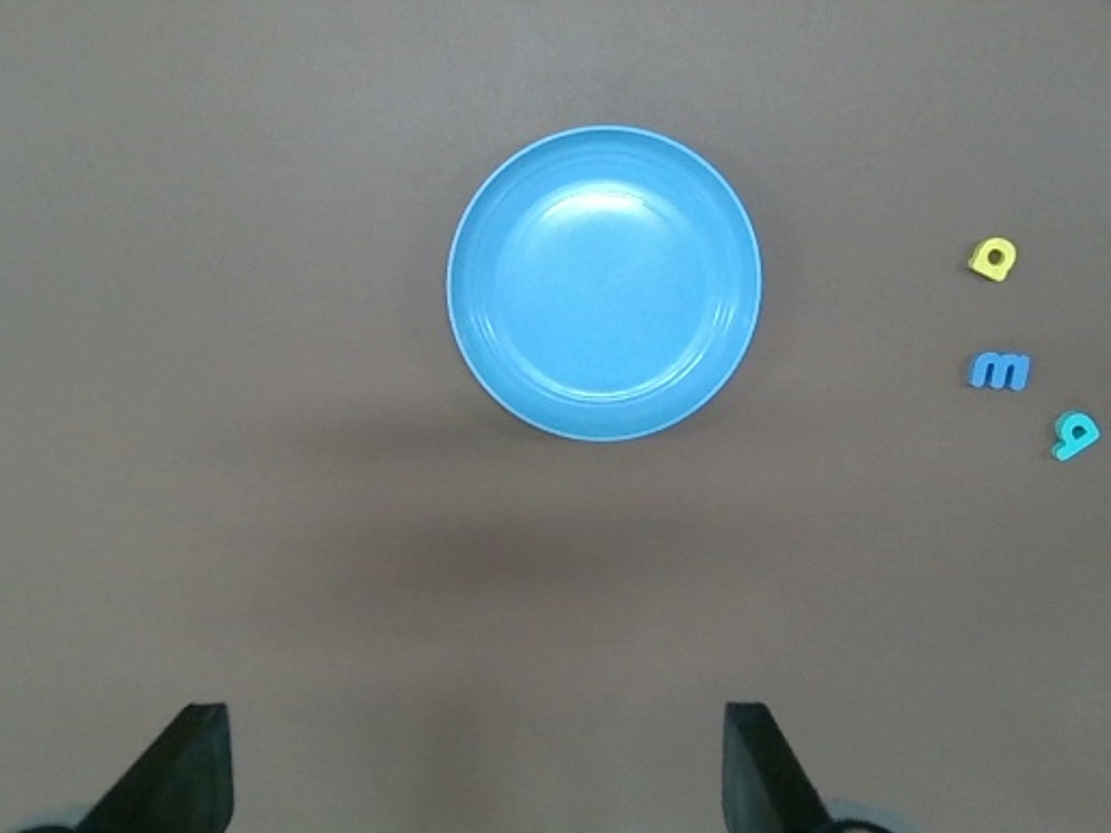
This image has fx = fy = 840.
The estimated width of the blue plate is 19.5 centimeters.
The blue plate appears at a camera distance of 53.7 centimeters.
